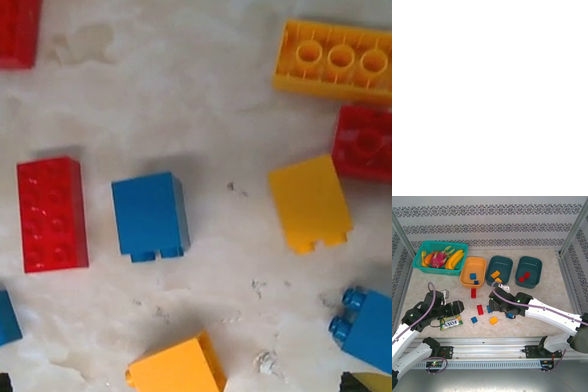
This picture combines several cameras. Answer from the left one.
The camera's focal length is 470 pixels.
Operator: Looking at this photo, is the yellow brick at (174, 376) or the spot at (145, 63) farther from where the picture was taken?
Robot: The spot at (145, 63).
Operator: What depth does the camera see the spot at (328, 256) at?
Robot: 25.1 cm.
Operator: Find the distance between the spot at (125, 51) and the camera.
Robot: 28.3 cm.
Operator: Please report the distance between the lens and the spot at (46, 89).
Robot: 28.7 cm.
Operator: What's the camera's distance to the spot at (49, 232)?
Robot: 25.5 cm.
